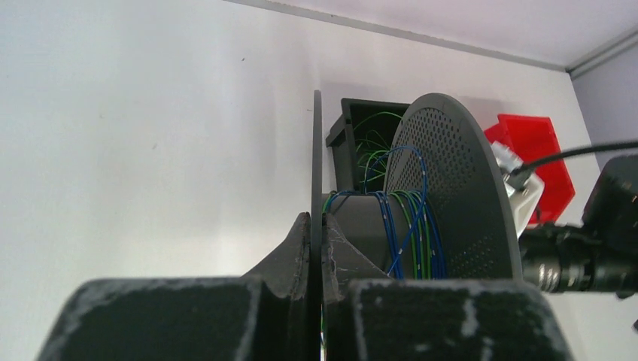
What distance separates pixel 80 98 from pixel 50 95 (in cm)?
3.1

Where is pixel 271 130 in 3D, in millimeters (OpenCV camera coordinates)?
(-71, -74, 470)

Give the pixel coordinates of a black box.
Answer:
(353, 124)

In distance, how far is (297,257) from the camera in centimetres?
9.3

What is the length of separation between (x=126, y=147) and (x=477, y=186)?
0.409 metres

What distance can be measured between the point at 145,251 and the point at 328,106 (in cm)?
32.7

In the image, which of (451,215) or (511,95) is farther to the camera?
(511,95)

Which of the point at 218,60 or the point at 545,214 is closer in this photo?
the point at 218,60

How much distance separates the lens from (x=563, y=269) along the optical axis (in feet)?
0.859

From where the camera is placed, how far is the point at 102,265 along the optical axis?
35.6 centimetres

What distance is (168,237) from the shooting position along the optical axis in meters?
0.386

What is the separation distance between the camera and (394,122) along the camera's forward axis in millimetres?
490

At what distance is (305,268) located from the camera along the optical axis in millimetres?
85

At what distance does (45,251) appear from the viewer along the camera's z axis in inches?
13.48

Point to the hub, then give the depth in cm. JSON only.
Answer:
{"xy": [377, 226], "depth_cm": 16.8}

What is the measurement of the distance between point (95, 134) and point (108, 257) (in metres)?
0.151

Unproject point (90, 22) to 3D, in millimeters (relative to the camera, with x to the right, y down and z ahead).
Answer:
(-308, -213, 428)

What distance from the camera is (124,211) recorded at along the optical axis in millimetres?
378

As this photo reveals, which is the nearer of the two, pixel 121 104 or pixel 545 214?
pixel 121 104
